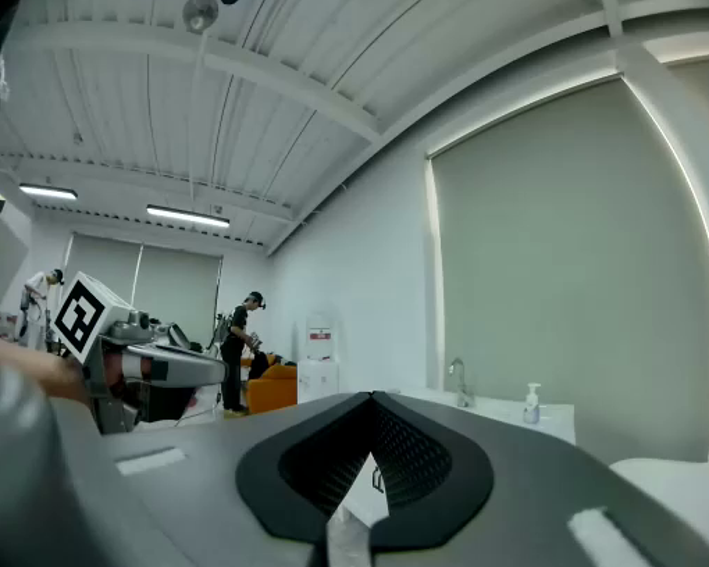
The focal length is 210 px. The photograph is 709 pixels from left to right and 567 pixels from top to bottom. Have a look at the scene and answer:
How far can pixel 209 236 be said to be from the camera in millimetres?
4066

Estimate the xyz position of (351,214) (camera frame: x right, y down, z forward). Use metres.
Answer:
(-0.041, -0.692, 2.073)

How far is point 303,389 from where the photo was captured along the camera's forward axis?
70.19 inches

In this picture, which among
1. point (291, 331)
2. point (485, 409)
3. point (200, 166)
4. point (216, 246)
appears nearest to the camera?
point (485, 409)

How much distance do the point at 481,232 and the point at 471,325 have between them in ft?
1.835

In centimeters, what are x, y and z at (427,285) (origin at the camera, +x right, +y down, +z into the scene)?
(44.4, 1.1, 123.2)

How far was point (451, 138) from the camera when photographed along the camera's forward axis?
4.260 ft

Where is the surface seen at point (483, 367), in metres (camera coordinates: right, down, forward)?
(0.701, 0.463, 0.978)

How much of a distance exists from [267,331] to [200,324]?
4.644 feet

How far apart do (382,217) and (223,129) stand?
5.733ft

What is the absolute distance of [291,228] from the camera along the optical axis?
3.338 meters

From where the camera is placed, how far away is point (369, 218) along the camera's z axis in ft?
5.924

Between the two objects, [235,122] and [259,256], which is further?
[259,256]

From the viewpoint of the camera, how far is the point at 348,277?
76.04 inches

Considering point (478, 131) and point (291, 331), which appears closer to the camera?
point (478, 131)

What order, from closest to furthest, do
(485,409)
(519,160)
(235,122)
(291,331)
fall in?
(485,409) → (519,160) → (235,122) → (291,331)

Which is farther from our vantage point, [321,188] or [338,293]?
[321,188]

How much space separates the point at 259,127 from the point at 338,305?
1.834m

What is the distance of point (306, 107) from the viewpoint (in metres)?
1.450

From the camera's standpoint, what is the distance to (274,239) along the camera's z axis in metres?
4.195

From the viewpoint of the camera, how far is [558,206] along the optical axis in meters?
0.749

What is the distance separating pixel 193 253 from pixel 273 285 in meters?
1.899

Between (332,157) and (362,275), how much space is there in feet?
4.330
